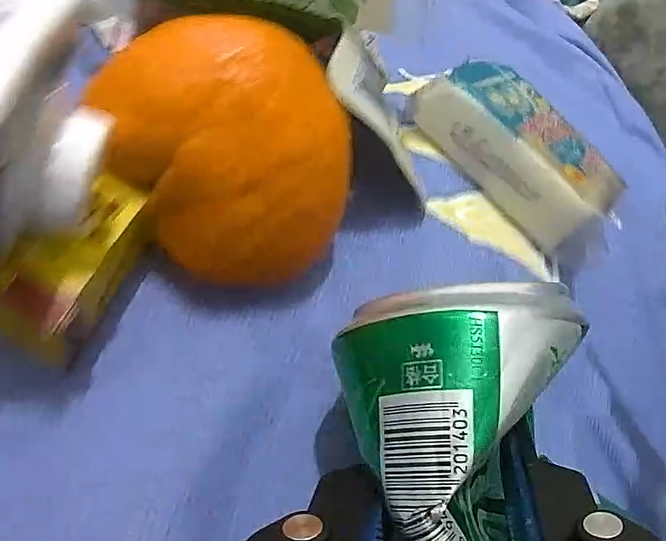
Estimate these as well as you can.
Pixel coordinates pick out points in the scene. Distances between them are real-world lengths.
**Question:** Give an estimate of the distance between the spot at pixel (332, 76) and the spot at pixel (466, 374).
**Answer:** Around 9.7 centimeters.

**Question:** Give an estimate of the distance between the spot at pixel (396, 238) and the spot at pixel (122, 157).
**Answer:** Around 10.7 centimeters.

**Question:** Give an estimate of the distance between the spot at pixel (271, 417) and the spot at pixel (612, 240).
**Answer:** Around 21.9 centimeters.

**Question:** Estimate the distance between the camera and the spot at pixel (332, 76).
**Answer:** Around 14.4 centimeters.

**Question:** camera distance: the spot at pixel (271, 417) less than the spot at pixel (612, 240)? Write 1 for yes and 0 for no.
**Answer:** 1

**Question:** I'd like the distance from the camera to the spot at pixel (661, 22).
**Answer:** Around 47.4 centimeters.

